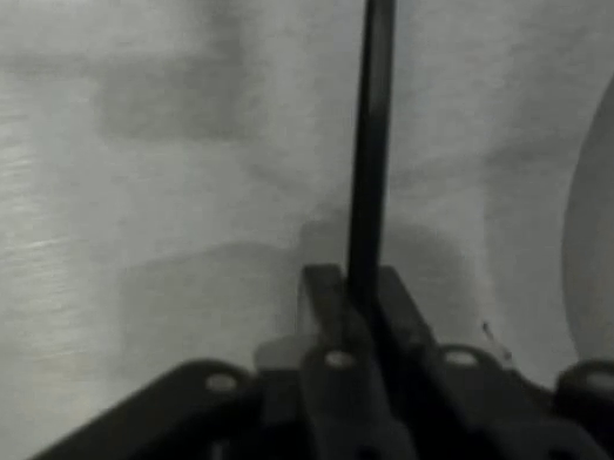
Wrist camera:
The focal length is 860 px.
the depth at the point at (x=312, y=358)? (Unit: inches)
About 5 inches.

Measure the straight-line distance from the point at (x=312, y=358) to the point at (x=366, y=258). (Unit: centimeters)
4 centimeters

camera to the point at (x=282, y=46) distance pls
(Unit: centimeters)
The camera is 20 centimeters from the point at (x=282, y=46).

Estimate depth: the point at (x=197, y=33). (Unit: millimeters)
I'd estimate 190 millimeters.

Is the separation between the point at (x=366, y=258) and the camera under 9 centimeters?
no

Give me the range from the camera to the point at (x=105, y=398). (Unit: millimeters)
The point at (x=105, y=398) sits about 236 millimeters away.

